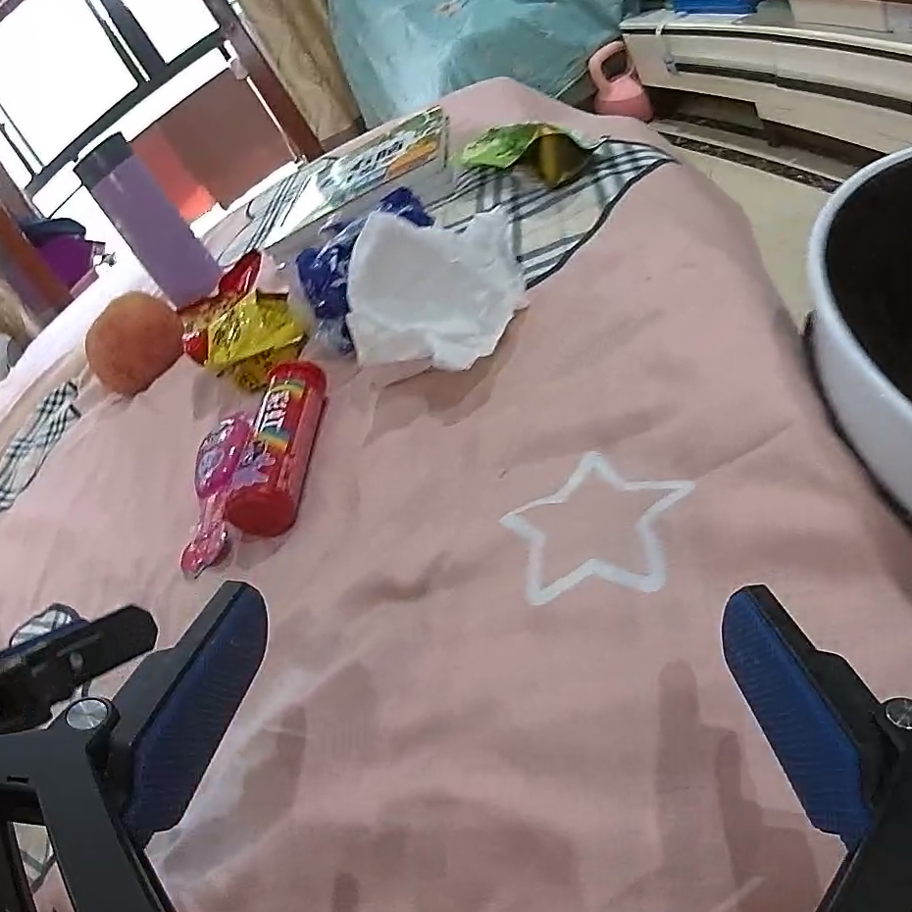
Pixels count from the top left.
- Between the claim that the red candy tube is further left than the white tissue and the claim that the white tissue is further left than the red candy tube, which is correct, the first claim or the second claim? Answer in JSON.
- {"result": "the first claim"}
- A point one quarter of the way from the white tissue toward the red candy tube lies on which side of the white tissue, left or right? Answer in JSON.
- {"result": "left"}
